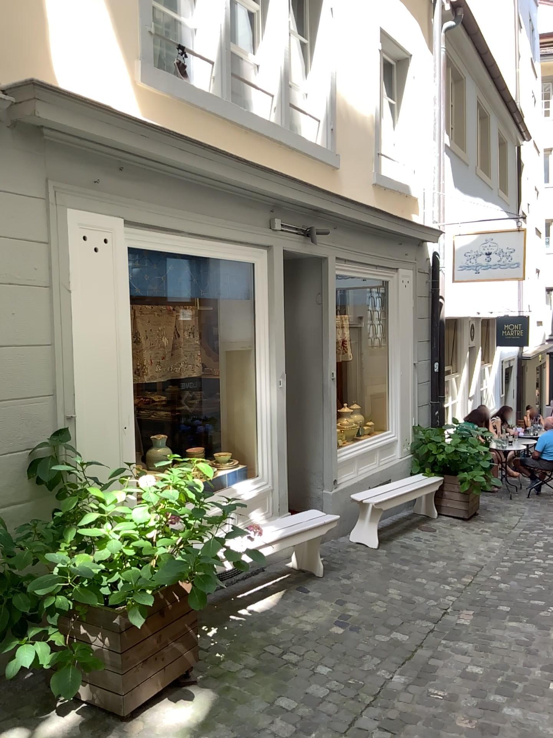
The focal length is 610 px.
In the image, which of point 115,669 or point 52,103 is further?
point 52,103

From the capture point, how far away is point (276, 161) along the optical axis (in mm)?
4844

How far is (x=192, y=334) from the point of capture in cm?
483

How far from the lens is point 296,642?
3656 millimetres

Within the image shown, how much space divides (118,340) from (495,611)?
124 inches

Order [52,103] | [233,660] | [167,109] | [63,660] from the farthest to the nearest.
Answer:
[167,109] → [233,660] → [52,103] → [63,660]

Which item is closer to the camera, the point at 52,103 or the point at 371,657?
the point at 52,103

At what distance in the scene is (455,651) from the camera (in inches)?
144

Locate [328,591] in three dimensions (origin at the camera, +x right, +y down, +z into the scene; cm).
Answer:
(37, 166, 454)

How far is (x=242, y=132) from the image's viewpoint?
4652 millimetres

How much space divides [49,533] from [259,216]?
9.58 feet

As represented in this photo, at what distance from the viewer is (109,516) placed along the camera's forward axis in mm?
2789

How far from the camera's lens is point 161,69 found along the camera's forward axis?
12.8 feet

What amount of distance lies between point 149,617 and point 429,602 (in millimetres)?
2325

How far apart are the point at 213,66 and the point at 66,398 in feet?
9.14

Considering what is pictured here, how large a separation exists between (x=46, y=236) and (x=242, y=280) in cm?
191

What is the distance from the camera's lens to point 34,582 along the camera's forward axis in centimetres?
270

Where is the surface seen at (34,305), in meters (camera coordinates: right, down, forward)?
(-1.25, -0.32, 3.17)

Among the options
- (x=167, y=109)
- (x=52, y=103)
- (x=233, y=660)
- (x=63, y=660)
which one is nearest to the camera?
(x=63, y=660)

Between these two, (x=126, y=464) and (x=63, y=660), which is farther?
(x=126, y=464)

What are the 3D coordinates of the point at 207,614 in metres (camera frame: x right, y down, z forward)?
(-0.44, 1.55, 3.86)

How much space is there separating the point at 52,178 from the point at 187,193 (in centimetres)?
111

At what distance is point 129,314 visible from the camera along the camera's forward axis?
12.7 ft
